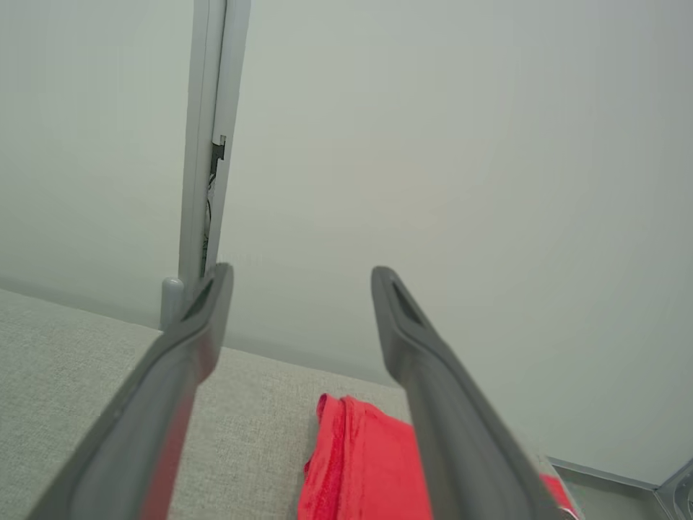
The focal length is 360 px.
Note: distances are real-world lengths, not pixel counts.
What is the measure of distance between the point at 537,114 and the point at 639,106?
4.77 inches

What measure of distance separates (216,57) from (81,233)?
14.45 inches

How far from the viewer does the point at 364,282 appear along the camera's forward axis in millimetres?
572

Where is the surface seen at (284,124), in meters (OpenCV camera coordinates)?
(-0.083, -0.182, 0.463)

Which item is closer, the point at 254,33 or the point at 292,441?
the point at 292,441

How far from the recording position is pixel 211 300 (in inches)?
3.38

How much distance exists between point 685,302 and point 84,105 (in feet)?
3.088

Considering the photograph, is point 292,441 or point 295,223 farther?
point 295,223

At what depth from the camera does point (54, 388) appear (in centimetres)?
23.4

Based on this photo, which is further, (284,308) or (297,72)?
(284,308)

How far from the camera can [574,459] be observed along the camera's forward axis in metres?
0.754

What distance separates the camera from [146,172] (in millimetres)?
491

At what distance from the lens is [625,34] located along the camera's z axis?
0.415 metres

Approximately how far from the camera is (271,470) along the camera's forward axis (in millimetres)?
240

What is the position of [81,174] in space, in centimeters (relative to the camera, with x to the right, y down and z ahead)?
(-40.7, -13.2, 49.1)

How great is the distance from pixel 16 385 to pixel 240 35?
1.416ft

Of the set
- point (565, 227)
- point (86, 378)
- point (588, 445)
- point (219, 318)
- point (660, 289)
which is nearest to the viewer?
point (219, 318)

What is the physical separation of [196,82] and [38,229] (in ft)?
1.260

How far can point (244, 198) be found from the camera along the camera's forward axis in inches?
20.16

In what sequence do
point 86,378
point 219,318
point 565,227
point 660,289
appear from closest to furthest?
point 219,318, point 86,378, point 565,227, point 660,289

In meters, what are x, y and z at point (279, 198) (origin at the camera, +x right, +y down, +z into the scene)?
(-0.100, -0.091, 0.511)

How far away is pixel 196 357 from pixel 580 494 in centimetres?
91.6

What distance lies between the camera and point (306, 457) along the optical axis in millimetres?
259
